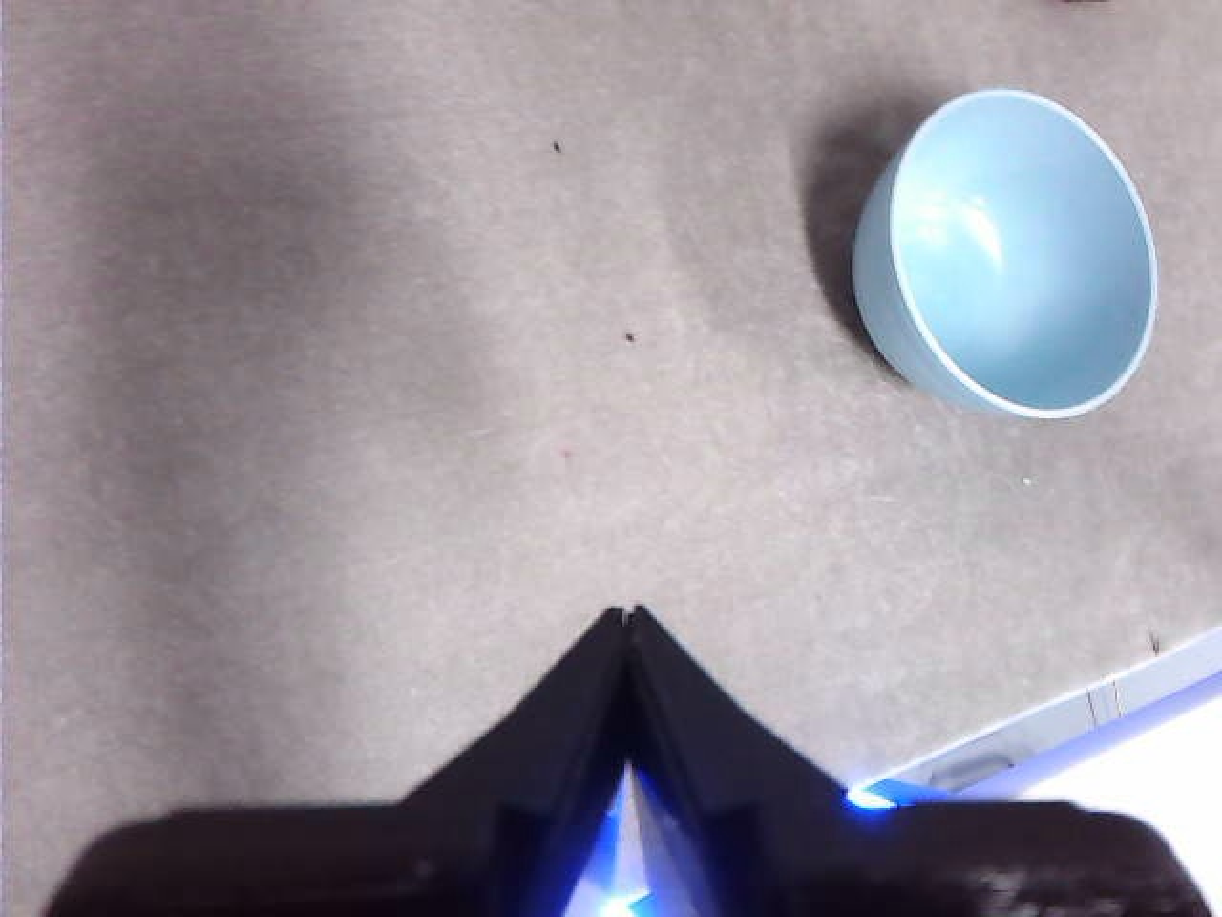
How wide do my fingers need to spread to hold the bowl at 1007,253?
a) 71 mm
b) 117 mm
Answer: b
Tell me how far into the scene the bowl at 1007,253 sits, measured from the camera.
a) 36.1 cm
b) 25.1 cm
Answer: a
